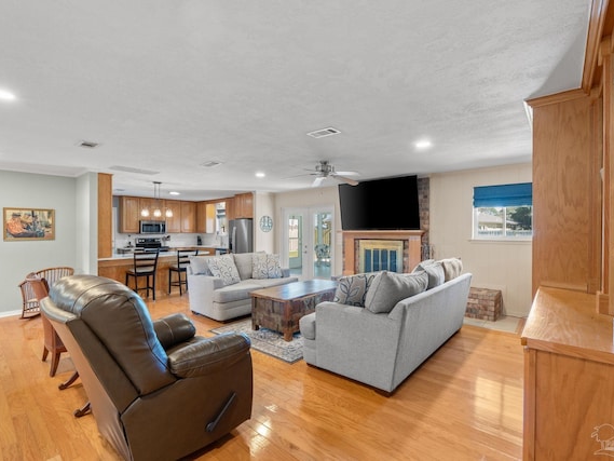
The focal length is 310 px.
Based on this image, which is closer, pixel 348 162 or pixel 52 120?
pixel 52 120

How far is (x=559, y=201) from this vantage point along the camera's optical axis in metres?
2.29

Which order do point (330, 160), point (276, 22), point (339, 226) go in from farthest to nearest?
point (339, 226) → point (330, 160) → point (276, 22)

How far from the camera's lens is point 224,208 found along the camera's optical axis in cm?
971

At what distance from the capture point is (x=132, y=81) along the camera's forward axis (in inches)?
82.3

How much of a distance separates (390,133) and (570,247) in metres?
1.86

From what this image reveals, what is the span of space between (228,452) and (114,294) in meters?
1.24

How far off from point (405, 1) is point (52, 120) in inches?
121

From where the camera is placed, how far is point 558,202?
2.30m

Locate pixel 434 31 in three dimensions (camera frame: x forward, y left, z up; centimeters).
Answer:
(159, -65, 101)

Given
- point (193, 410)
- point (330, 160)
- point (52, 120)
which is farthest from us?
point (330, 160)

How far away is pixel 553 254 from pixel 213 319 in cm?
418

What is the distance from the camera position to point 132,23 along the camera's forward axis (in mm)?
1497

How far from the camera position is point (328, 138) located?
347cm

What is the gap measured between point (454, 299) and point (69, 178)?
6.53 metres

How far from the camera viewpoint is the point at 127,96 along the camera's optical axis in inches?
91.6

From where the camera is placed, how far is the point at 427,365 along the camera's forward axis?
317cm

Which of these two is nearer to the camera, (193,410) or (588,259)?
(193,410)

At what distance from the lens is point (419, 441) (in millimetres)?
2048

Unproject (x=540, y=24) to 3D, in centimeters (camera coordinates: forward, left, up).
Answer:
(154, -115, 101)

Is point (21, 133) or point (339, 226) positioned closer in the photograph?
point (21, 133)

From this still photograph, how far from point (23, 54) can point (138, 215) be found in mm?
7779

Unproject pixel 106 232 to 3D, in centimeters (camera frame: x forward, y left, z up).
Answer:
(534, 344, -4)
